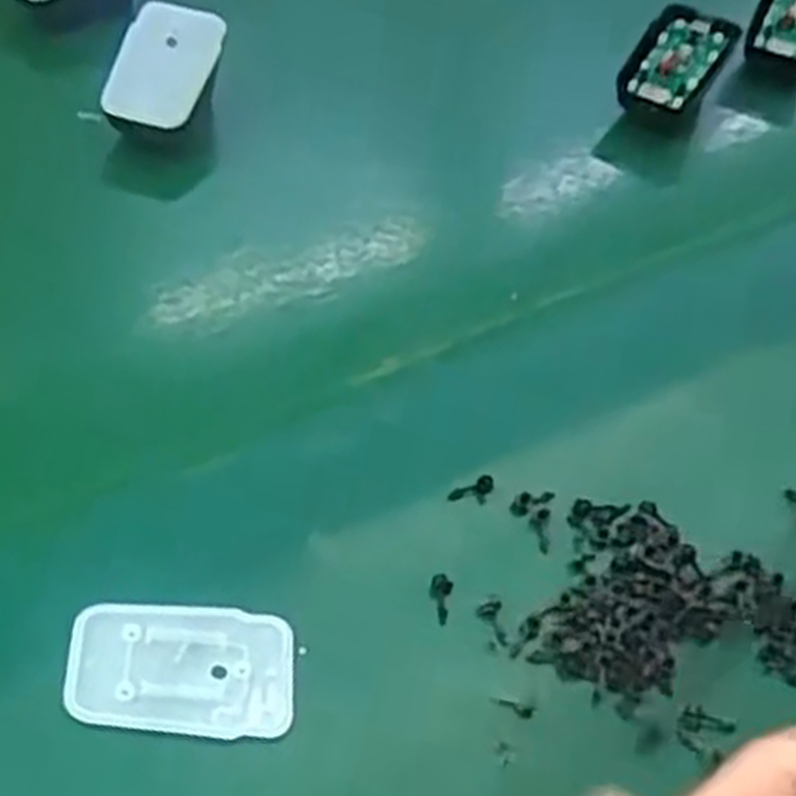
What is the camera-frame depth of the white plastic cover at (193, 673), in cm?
35.0
